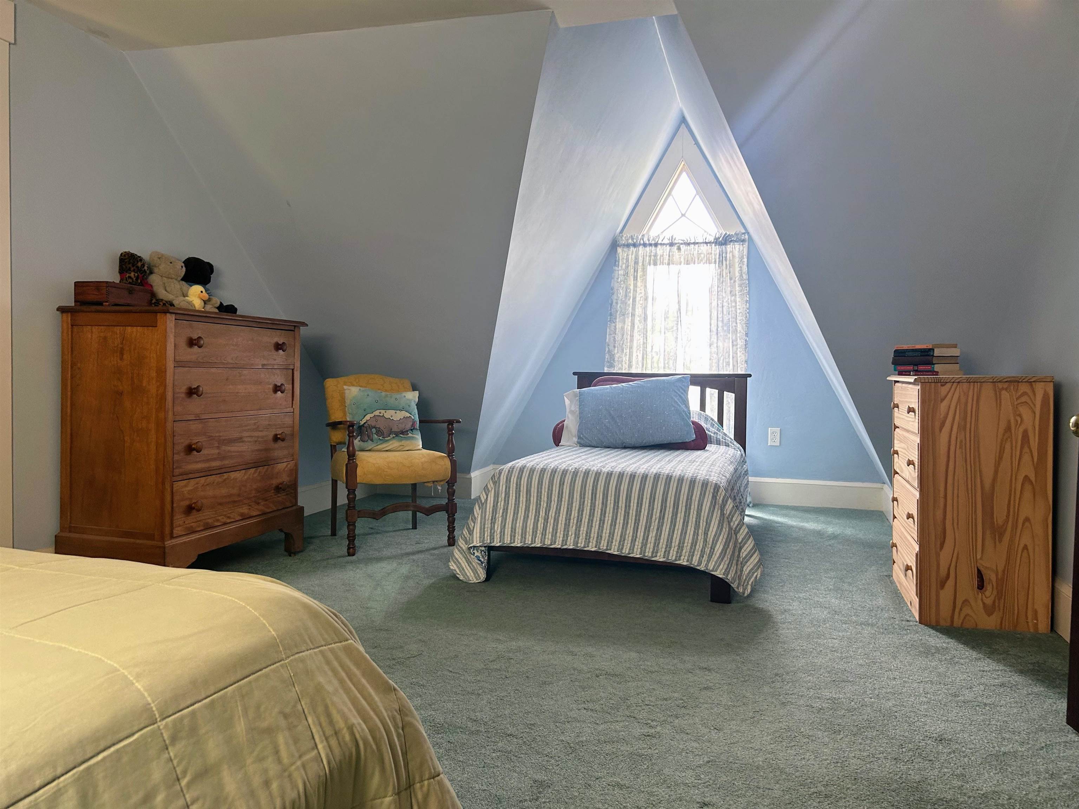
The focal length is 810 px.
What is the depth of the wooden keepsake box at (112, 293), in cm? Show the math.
Edges: (74, 292), (152, 294)
Real span ~ 31.3 cm
Apparent span = sqrt((152 - 74)**2 + (294 - 292)**2) = 78 px
Distance = focal length * real span / apparent span = 810 * 31.3 / 78 = 325.0 cm
